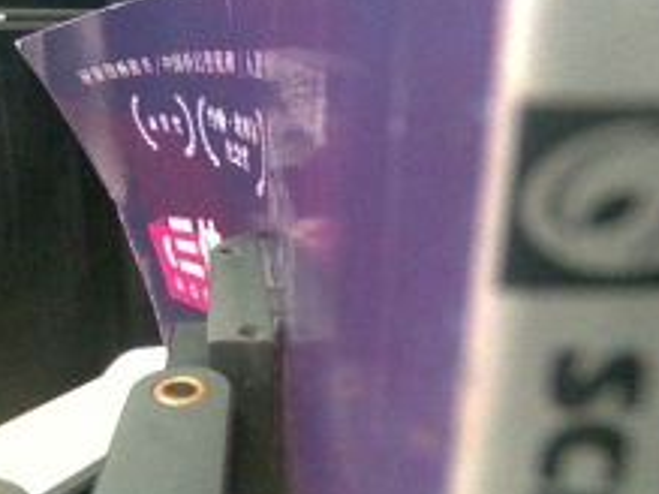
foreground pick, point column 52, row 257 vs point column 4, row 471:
point column 4, row 471
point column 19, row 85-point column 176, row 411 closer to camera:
point column 176, row 411
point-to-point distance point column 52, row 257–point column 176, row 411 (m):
1.5
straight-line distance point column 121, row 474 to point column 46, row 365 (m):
1.5
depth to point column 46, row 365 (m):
1.4
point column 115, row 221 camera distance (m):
1.6
